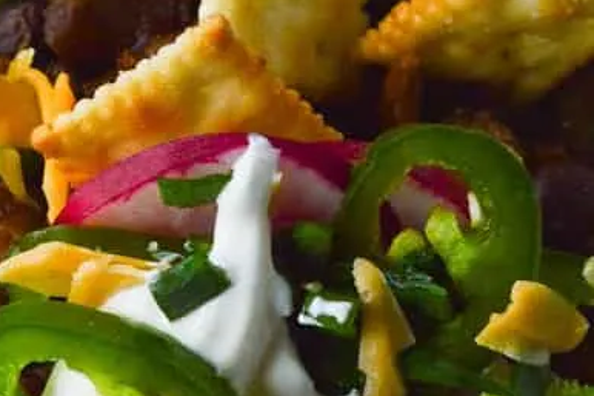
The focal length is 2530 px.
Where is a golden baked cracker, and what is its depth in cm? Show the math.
Location: (177, 105)
Edge pixels: (33, 136), (282, 83)
Size in pixels = √((282 − 33)² + (136 − 83)²) = 255 px
Actual size ≈ 2.8 cm
Depth = focal length × actual size / size in pixels = 2530 × 2.8 / 255 = 27.8 cm
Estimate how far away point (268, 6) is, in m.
0.291
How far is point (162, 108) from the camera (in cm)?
28.1
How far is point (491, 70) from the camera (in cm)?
30.2
